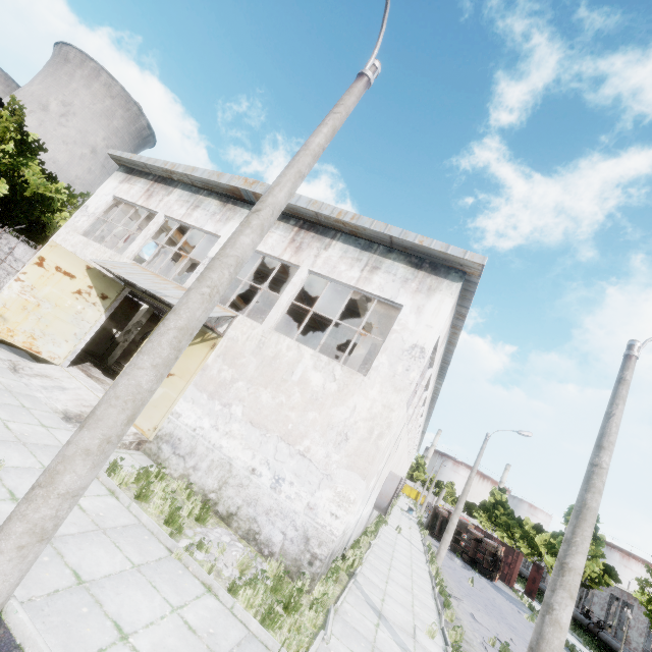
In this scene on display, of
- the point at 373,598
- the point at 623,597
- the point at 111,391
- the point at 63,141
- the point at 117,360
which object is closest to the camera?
the point at 111,391

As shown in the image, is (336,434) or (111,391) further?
(336,434)

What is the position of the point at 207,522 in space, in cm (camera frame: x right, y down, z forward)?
(-296, 490, 814)

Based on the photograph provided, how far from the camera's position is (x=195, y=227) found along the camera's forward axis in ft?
47.4

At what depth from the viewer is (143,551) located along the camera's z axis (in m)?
5.91

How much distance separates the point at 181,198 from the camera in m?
15.3

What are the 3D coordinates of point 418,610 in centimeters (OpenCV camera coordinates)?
(312, 962, 1102)

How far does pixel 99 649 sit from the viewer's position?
12.6 feet

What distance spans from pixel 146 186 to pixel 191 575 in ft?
55.1

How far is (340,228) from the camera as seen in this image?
1227 centimetres

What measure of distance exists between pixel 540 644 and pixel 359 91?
33.9 ft

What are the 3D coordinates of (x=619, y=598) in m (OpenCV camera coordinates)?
(28.54, 26.46, 31.66)

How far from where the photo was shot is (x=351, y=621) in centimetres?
779

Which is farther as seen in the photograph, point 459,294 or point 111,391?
point 459,294

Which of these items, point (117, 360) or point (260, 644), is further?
point (117, 360)

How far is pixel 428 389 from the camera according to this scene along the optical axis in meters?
17.5

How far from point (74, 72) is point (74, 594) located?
99.0 meters

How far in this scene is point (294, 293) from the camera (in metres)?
11.8

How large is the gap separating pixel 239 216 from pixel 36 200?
16115 millimetres

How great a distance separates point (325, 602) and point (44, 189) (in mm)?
26734

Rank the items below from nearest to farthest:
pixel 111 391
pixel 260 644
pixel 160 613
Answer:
pixel 111 391 < pixel 160 613 < pixel 260 644

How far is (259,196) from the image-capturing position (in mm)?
13484

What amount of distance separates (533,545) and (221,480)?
140 feet
